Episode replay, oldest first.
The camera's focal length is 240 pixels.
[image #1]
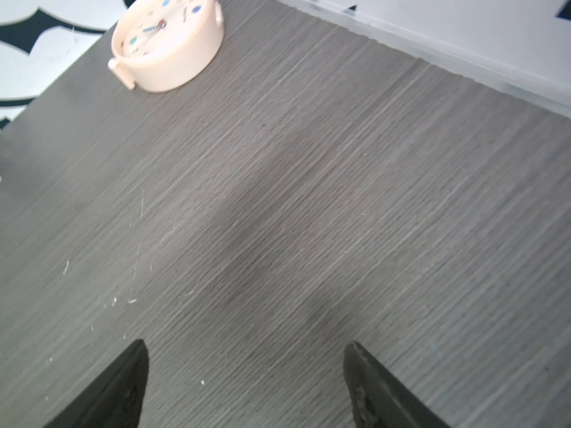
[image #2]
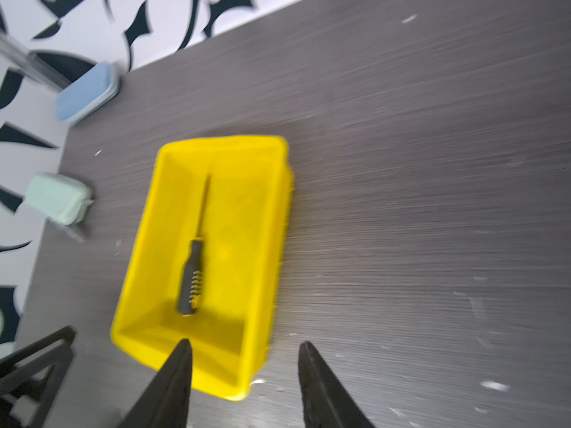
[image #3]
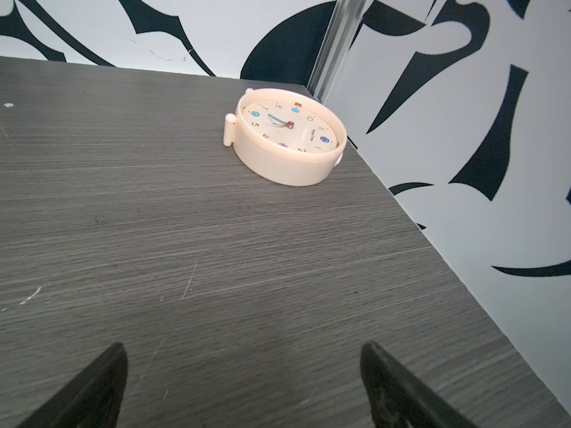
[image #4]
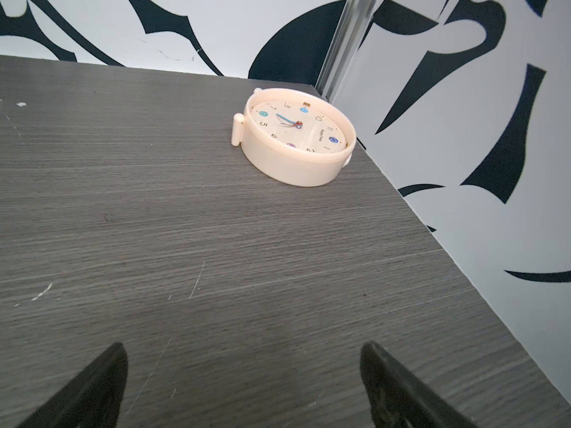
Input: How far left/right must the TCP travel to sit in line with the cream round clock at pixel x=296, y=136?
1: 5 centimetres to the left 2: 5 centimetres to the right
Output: 2
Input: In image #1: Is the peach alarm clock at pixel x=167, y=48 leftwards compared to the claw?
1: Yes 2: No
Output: 1
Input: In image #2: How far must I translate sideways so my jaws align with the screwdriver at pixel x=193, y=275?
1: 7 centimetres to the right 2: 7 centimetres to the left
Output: 2
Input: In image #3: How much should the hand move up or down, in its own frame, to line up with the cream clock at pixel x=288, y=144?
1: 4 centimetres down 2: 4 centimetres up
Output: 2
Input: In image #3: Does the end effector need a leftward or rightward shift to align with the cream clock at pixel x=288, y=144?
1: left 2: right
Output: 2
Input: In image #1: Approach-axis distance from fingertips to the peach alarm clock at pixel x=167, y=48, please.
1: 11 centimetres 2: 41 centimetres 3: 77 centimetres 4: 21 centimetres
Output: 4
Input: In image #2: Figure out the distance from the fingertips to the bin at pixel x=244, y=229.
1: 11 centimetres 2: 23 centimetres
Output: 2
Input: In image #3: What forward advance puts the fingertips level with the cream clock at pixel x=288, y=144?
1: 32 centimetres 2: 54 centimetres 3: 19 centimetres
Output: 3
